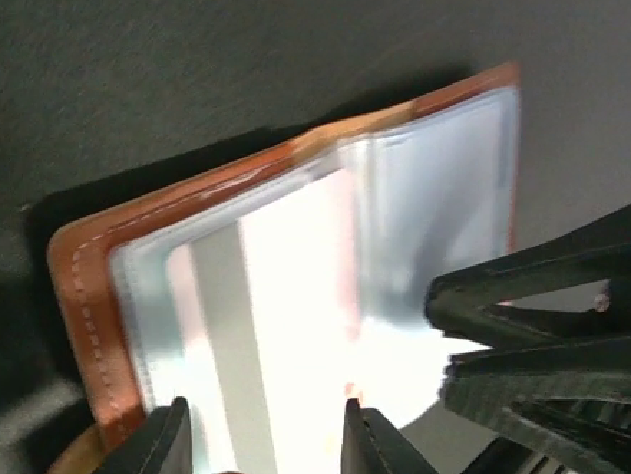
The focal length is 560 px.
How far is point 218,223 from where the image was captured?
111 millimetres

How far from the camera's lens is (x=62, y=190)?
0.09 m

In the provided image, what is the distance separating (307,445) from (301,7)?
10.9 centimetres

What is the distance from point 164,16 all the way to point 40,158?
3.4cm

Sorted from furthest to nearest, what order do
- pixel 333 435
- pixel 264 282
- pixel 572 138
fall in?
pixel 572 138
pixel 333 435
pixel 264 282

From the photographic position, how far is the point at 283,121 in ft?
0.42

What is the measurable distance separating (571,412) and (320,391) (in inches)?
2.49

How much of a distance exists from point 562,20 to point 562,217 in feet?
0.30

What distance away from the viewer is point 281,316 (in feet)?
0.43

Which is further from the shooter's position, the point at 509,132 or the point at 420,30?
the point at 509,132

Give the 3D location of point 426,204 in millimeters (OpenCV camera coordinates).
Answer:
(31, -9, 162)

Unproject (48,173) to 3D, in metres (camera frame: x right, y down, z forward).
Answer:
(-0.045, -0.011, 0.091)

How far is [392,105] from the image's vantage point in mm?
158

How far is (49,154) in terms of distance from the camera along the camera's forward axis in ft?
0.30

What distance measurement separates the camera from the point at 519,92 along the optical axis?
0.21m

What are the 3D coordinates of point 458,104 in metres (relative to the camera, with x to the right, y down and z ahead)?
(0.040, -0.037, 0.162)

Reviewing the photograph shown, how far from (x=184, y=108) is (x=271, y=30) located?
0.03 meters

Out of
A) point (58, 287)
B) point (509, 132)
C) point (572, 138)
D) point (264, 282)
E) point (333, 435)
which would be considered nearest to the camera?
point (58, 287)

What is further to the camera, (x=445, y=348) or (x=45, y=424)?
(x=445, y=348)

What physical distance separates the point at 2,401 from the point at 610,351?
0.12m

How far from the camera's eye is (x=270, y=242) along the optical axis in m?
0.12

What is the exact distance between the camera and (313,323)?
0.14m

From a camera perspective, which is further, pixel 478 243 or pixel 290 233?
pixel 478 243
